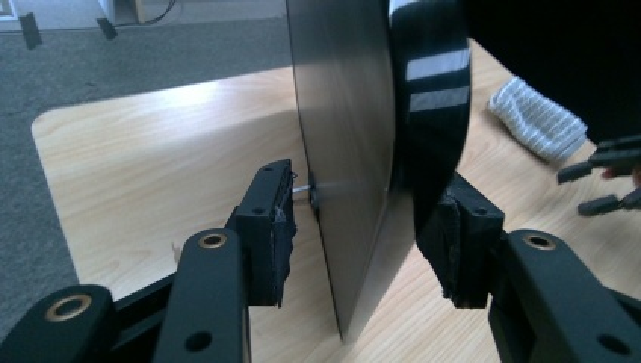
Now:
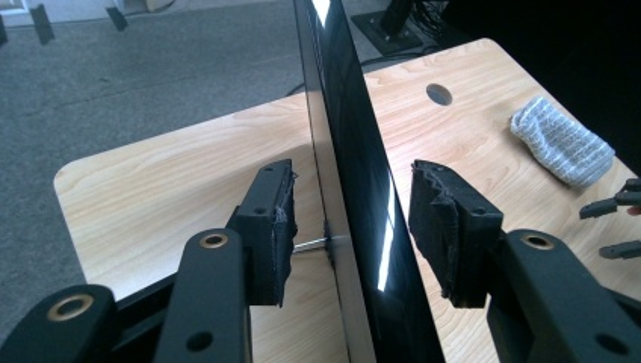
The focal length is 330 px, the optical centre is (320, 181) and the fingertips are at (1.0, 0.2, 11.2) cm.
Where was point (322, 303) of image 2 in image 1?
[306, 252]
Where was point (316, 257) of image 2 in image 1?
[300, 210]
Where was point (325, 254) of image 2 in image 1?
[310, 207]
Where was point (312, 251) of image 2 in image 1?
[296, 204]
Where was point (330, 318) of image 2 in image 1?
[314, 267]
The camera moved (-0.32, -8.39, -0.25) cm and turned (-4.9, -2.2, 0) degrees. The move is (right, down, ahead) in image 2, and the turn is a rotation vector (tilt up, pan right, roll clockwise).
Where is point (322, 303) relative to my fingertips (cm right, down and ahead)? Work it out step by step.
Same point in image 1: (306, 252)
Lens distortion: small
Without the rotation = (306, 252) rotated by (4.9, 2.2, 0) degrees = (319, 223)
Disparity in y = 223 - 303 = -80 px
Pixels from centre = 223 - 181 = 42 px
Depth = (focal length × move down - pixels from centre × move ahead) / disparity = (330 × (-8.39) - 42 × (-0.25)) / (-80) = (-2768.7 - (-10.5)) / (-80) = -2758.2 / (-80) = 34.5 cm
Right of the camera = (x - centre x) × depth / focal length = (322 - 320) × 34.5 / 330 = 0.2 cm
Down from the camera = (y - centre y) × depth / focal length = (303 - 181) × 34.5 / 330 = 12.8 cm
Offset = (right, down, depth) - fingertips = (0.2, 12.8, 34.5) - (1.0, 0.2, 11.2) = (-0.8, 12.6, 23.3) cm
Between the fingers? no
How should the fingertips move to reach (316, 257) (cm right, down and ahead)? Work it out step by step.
Same point in image 1: (300, 210)
Lens distortion: small
Without the rotation = (300, 210) rotated by (4.9, 2.2, 0) degrees = (313, 182)
Disparity in y = 182 - 257 = -75 px
Pixels from centre = 182 - 181 = 1 px
Depth = (focal length × move down - pixels from centre × move ahead) / disparity = (330 × (-8.39) - 1 × (-0.25)) / (-75) = (-2768.7 - (-0.25)) / (-75) = -2768.45 / (-75) = 36.9 cm
Right of the camera = (x - centre x) × depth / focal length = (316 - 320) × 36.9 / 330 = -0.4 cm
Down from the camera = (y - centre y) × depth / focal length = (257 - 181) × 36.9 / 330 = 8.5 cm
Offset = (right, down, depth) - fingertips = (-0.4, 8.5, 36.9) - (1.0, 0.2, 11.2) = (-1.4, 8.3, 25.7) cm
Between the fingers? no
